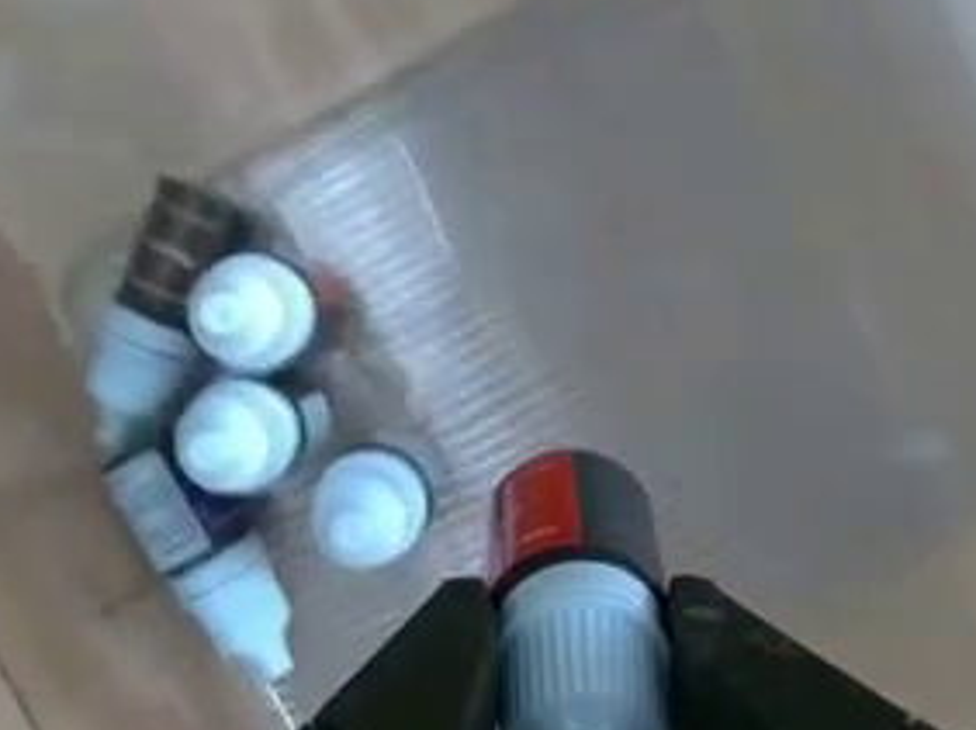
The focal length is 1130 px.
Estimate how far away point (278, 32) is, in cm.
20.7
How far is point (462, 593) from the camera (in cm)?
10.2
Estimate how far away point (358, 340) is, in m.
0.212
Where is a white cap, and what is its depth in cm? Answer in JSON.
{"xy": [247, 292], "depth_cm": 17.3}
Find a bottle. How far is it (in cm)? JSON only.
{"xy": [247, 427], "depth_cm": 17.7}
